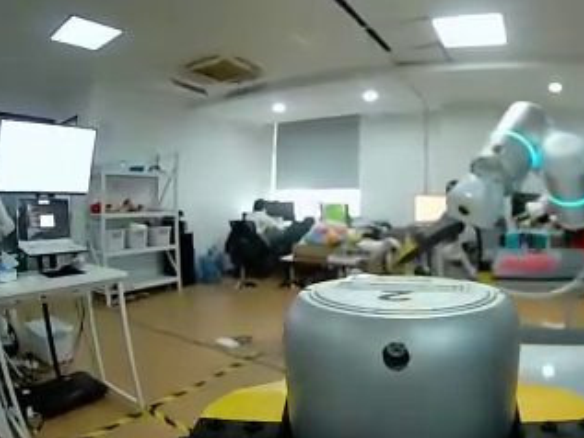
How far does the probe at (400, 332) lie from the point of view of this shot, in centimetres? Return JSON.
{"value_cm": 6.7}

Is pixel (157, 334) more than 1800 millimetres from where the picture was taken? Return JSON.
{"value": true}

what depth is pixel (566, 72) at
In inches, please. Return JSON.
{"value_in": 122.4}

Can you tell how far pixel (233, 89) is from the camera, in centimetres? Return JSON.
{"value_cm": 493.9}

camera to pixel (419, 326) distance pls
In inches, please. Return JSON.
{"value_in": 2.6}

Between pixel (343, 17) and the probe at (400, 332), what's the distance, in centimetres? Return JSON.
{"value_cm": 336.8}

